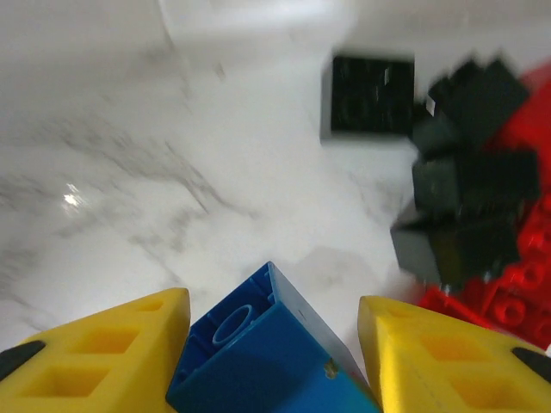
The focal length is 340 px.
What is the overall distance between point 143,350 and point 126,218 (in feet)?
0.274

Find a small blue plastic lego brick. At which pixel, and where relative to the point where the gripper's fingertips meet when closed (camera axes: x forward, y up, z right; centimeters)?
[258,362], offset (-2.4, -0.4, -0.4)

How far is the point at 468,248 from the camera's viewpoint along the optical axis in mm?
114

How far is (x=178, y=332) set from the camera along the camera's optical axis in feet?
0.262

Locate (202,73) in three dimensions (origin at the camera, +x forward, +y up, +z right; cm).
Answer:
(13.7, 5.4, -2.9)

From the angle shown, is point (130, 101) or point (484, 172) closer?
point (484, 172)

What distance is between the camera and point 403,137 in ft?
0.410

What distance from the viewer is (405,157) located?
14.5 cm

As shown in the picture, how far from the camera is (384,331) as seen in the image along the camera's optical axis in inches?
2.87

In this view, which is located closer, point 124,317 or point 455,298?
point 124,317

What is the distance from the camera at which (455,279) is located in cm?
11.4

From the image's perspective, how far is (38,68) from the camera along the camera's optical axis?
132 mm

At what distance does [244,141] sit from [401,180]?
0.069 meters

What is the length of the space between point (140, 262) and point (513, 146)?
0.485 feet

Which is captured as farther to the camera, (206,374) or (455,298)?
(455,298)

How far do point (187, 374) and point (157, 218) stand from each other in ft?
0.238

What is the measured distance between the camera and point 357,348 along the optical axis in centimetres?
14.4

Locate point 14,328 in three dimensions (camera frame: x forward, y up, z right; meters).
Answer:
(0.132, -0.049, -0.103)
